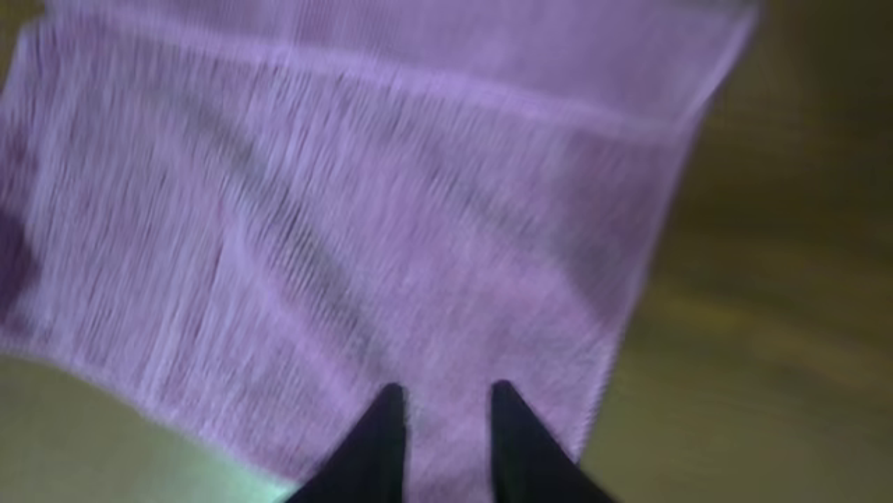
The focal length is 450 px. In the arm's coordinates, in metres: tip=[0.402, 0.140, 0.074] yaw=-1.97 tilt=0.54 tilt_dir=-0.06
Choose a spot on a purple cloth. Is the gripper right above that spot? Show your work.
Purple cloth: at (336, 190)
Spot straight below the gripper: (485, 355)
Offset right in the picture ≈ -0.063 m
Offset up in the picture ≈ 0.067 m
Picture right, in the arm's axes = (cos(yaw), sin(yaw)) = (cos(-1.97), sin(-1.97)) = (-0.389, -0.921)
Picture up, in the arm's axes = (-sin(yaw), cos(yaw)) = (0.921, -0.389)
Move = offset right × picture right + offset up × picture up = -0.063 × (-0.389, -0.921) + 0.067 × (0.921, -0.389) = (0.086, 0.032) m
Goal = tip + move = (0.402, 0.140) + (0.086, 0.032) = (0.488, 0.172) m
Distance to move = √(0.086² + 0.032²) = 0.092 m
Lined up (within 0.02 m)? 0.092 ≥ 0.02, so no
